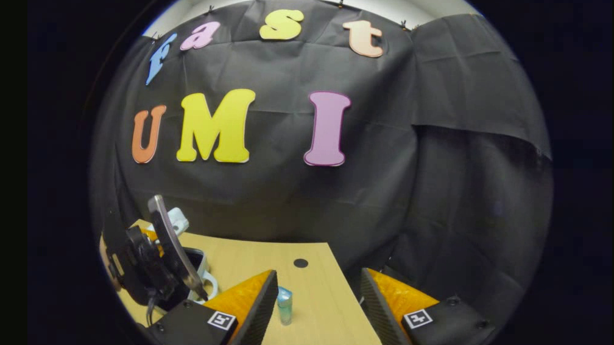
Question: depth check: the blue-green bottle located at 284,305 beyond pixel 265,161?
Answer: No

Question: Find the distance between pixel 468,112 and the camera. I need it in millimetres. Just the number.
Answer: 538

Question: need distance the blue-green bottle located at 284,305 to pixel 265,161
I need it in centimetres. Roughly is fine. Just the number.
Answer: 53

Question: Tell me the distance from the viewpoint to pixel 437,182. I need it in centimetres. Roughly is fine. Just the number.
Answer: 70

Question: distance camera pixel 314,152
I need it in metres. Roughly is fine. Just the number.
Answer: 0.71

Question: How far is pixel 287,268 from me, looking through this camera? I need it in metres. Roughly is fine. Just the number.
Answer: 0.58

